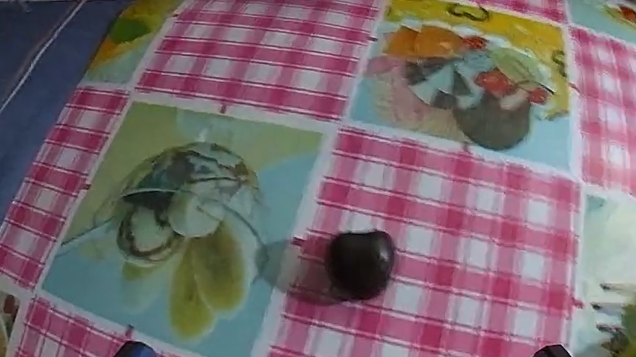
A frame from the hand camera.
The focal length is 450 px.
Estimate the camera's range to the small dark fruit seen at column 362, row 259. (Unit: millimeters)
Approx. 163 millimeters.
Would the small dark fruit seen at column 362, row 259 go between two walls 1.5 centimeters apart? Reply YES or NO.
NO.
